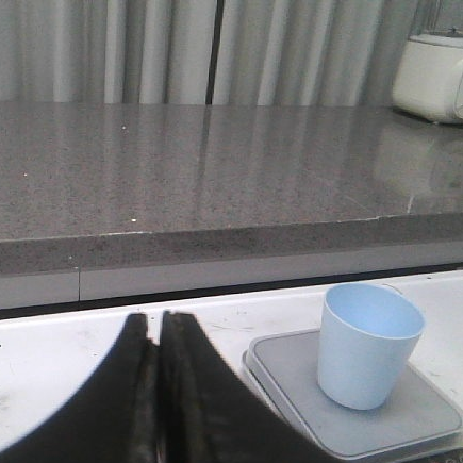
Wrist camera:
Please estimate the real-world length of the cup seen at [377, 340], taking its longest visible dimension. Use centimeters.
Around 10.2 centimeters long.
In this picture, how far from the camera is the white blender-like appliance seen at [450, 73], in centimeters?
112.5 centimeters, roughly.
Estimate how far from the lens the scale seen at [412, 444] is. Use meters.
About 0.403 meters.
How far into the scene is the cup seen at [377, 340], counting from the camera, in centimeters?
I'd estimate 38.3 centimeters.
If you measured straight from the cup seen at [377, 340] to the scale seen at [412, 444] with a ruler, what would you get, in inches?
The distance is about 3.7 inches.
